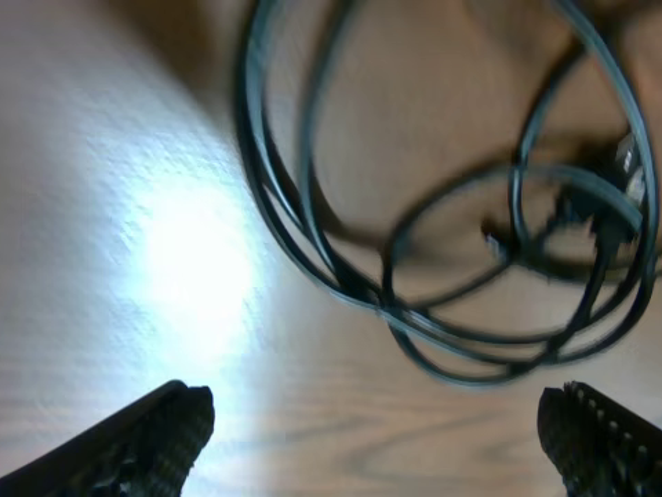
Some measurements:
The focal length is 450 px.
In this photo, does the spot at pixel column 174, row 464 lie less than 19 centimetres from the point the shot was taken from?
yes
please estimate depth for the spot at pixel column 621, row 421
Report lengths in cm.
about 7.0 centimetres
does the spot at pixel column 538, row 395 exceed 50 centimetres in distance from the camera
no
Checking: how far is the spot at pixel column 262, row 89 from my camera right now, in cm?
about 12.3 centimetres
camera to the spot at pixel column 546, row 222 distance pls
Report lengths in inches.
about 6.7 inches
